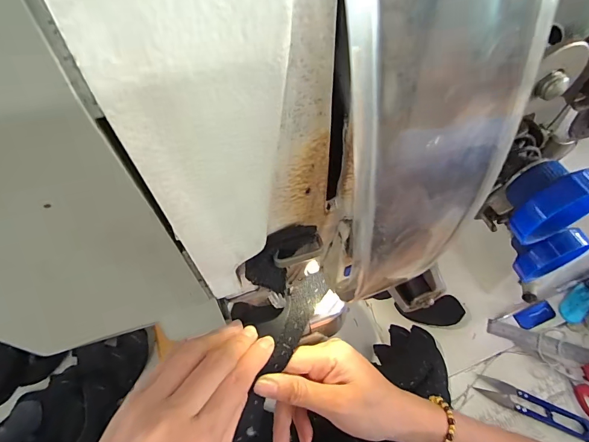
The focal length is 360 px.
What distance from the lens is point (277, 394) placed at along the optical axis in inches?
9.66

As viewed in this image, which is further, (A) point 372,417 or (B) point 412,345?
(B) point 412,345

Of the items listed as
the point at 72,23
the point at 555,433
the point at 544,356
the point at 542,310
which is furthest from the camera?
the point at 542,310

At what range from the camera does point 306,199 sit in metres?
0.118

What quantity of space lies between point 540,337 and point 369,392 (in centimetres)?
30.5

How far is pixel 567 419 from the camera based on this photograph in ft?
1.184

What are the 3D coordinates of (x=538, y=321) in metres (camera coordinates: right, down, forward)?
(0.324, 0.133, 0.454)

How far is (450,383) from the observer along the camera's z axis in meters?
0.400

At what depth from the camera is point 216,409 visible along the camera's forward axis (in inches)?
7.50

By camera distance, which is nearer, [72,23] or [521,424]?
[72,23]

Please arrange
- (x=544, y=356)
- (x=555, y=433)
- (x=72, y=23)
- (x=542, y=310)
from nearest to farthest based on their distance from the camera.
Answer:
1. (x=72, y=23)
2. (x=555, y=433)
3. (x=544, y=356)
4. (x=542, y=310)

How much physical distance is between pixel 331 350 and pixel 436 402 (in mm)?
113

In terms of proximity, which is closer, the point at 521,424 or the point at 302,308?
the point at 302,308

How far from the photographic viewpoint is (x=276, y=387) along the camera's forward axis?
0.247 m

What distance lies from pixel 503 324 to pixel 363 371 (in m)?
0.286

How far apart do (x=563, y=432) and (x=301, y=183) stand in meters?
0.442

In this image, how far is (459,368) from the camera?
41.0 centimetres

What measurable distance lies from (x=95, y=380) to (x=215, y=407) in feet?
0.895

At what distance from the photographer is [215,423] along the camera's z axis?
0.614ft

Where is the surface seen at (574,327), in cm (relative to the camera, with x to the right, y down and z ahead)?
(35.9, 13.6, 43.5)

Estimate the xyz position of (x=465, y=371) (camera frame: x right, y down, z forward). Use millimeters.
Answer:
(202, 178, 408)

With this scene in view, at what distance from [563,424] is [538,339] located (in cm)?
9.5

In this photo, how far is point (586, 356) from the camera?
0.406 meters
